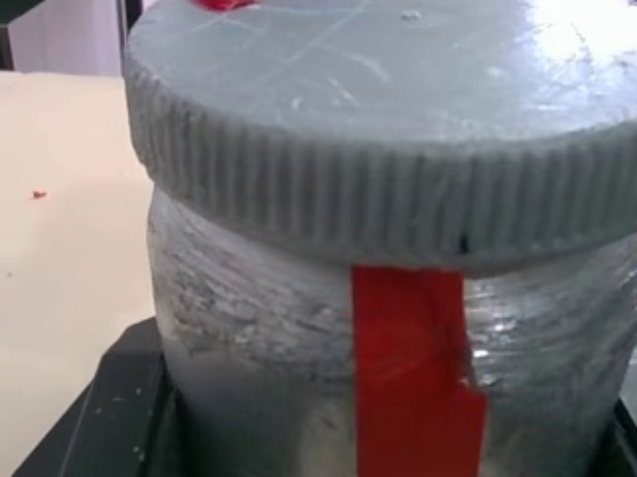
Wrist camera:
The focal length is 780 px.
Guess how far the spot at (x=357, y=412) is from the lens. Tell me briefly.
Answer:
Maybe 2.3 inches.
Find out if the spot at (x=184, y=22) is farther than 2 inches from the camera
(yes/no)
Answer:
yes
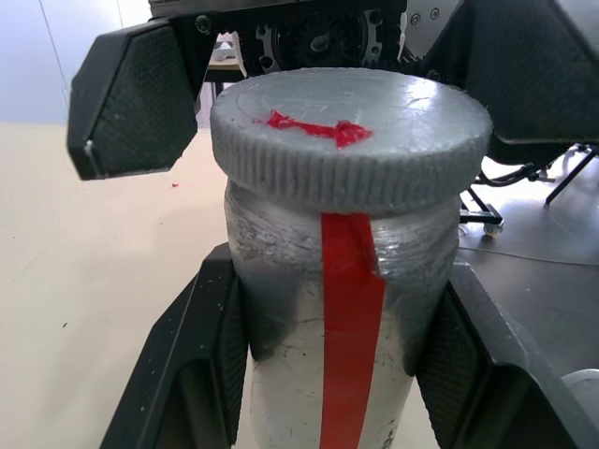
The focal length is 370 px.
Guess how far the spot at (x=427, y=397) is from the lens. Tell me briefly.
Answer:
Maybe 3.0 inches.
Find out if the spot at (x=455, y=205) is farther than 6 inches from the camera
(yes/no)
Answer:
no
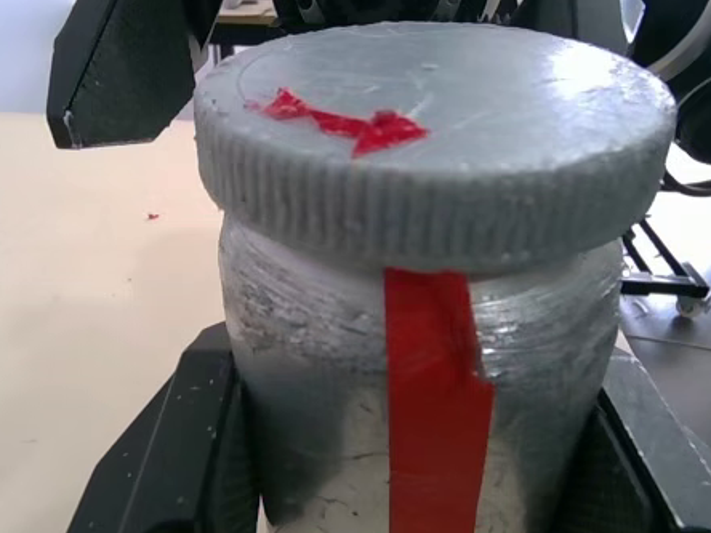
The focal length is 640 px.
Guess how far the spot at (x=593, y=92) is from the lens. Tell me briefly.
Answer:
Maybe 2.6 inches.
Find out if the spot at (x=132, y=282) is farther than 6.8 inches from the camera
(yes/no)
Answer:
yes
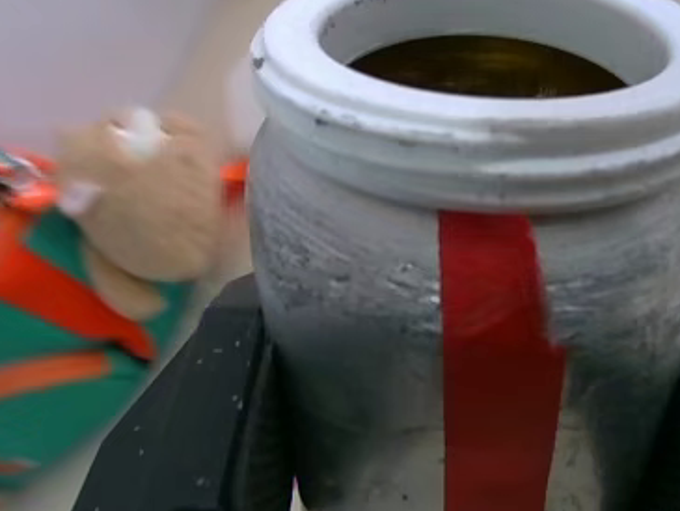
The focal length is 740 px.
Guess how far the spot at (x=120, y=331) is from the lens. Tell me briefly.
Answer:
Maybe 15.4 inches.
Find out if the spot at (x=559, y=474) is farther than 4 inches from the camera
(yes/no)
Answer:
no
